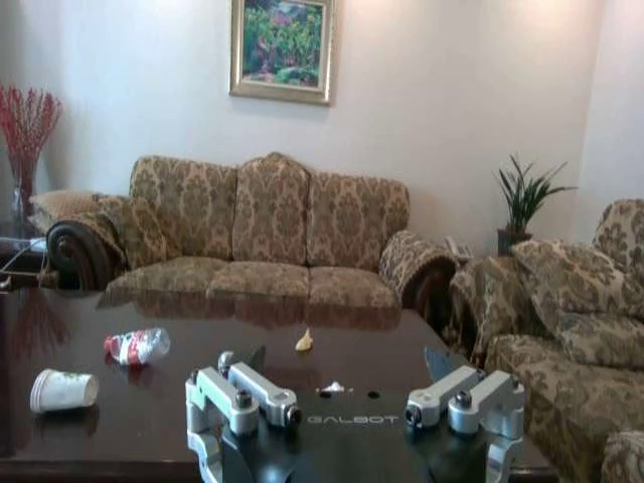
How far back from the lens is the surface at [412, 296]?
189.0 cm, roughly.

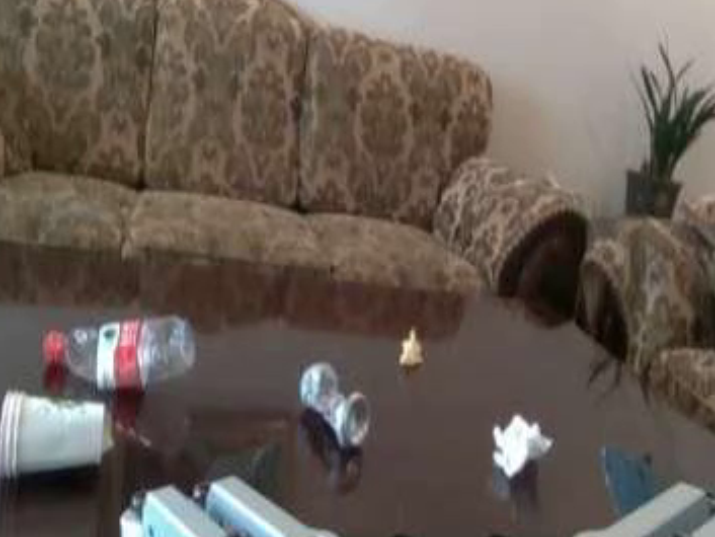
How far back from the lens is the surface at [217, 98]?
235.8 cm, roughly.

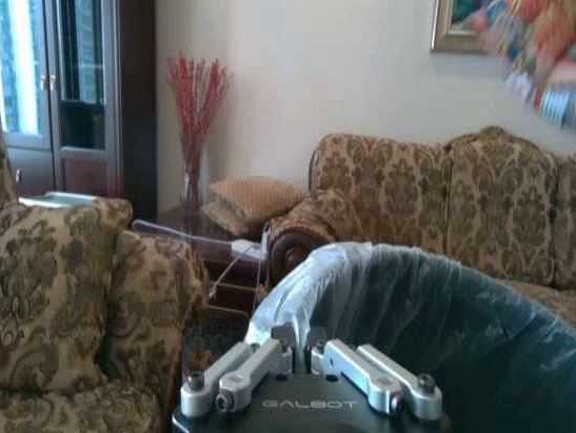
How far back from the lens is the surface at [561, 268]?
176.1 cm, roughly.

